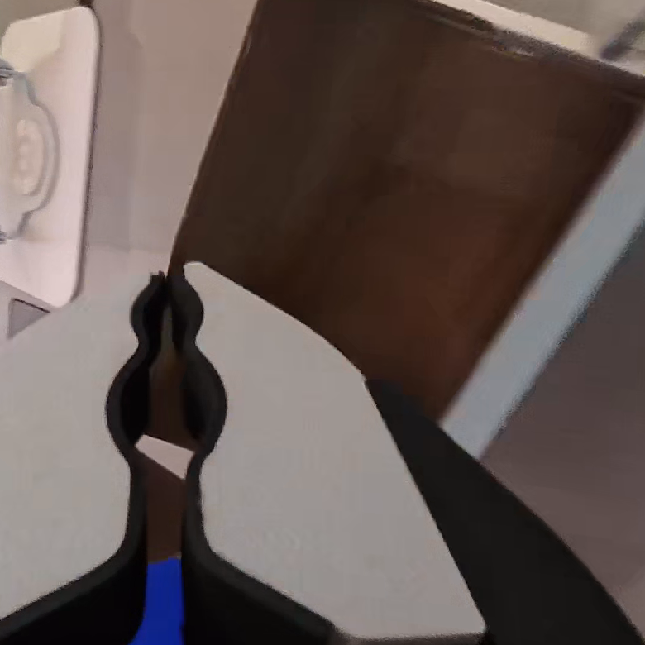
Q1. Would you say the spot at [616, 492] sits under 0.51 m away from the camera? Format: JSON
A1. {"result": true}

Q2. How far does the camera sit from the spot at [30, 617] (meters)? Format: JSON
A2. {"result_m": 0.059}

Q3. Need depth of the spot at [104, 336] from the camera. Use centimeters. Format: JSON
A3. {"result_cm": 9.9}

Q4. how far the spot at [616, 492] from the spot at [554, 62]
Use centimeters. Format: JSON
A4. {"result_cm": 14.6}

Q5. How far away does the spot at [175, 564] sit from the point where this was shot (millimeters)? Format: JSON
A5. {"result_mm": 408}

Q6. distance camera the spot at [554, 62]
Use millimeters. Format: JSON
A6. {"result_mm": 219}

